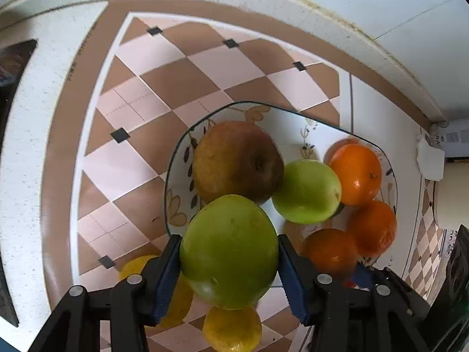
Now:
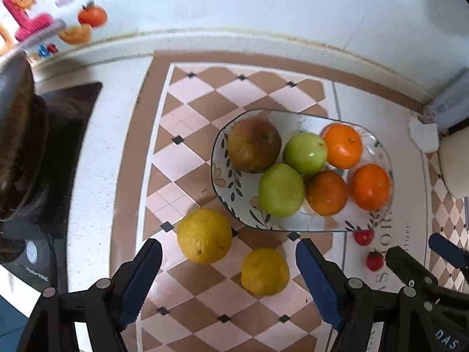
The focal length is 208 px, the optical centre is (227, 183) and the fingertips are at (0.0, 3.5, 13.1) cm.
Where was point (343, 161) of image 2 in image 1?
[355, 199]
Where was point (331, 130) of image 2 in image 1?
[347, 155]
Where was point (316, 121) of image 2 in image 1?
[327, 131]
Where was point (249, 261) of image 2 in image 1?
[213, 322]
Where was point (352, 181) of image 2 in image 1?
[354, 217]
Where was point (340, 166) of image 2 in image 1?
[348, 204]
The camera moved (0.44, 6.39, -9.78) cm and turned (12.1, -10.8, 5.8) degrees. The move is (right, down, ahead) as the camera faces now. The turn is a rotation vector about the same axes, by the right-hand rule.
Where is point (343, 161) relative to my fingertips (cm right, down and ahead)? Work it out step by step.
Same point in image 1: (355, 199)
Lens distortion: large, but it has little effect on this depth
Corrected for the turn = (355, 199) rotated by (-12.1, 10.8, -5.8) degrees = (427, 233)
Disparity in x = 427 - 343 = 84 px
Pixels from centre = 427 - 227 = 200 px
Depth = (focal length × move right - pixels from centre × move ahead) / disparity = (208 × 0.44 - 200 × (-9.78)) / 84 = (91.52 - (-1956)) / 84 = 2047.52 / 84 = 24.4 cm
Right of the camera ≈ 15.3 cm
Down from the camera ≈ -3.0 cm
From the fingertips = (right, down, depth) - fingertips = (15.3, -3.0, 24.4) - (0.0, 3.5, 13.1) = (15.3, -6.5, 11.3) cm
If I closed now, would that point be between the fingertips? no
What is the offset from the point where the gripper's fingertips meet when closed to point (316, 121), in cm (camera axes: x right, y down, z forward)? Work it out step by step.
Same point in image 1: (327, 131)
Lens distortion: large, but it has little effect on this depth
Corrected for the turn = (327, 131) rotated by (-12.1, 10.8, -5.8) degrees = (371, 160)
Disparity in x = 371 - 316 = 55 px
Pixels from centre = 371 - 227 = 144 px
Depth = (focal length × move right - pixels from centre × move ahead) / disparity = (208 × 0.44 - 144 × (-9.78)) / 55 = (91.52 - (-1408.32)) / 55 = 1499.84 / 55 = 27.3 cm
Right of the camera ≈ 12.9 cm
Down from the camera ≈ -9.1 cm
From the fingertips = (right, down, depth) - fingertips = (12.9, -9.1, 27.3) - (0.0, 3.5, 13.1) = (12.9, -12.6, 14.2) cm
If I closed now, would that point be between the fingertips? no
